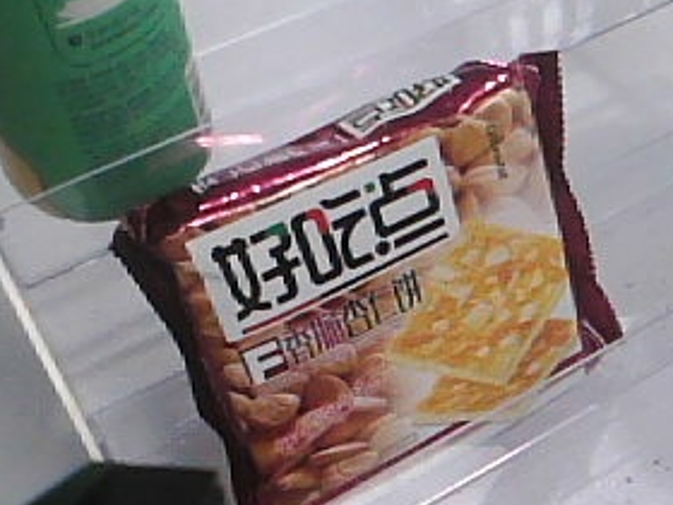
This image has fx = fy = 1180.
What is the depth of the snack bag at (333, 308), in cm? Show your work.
Actual size ≈ 13.6 cm
Edge pixels: (192, 376), (571, 195)
Size in the image = √((571 − 192)² + (376 − 195)²) = 420 px
Distance = focal length × actual size / size in the image = 1180 × 13.6 / 420 = 38.2 cm
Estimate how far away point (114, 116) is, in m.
0.339
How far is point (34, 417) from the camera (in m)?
0.447
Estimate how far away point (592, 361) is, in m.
0.429
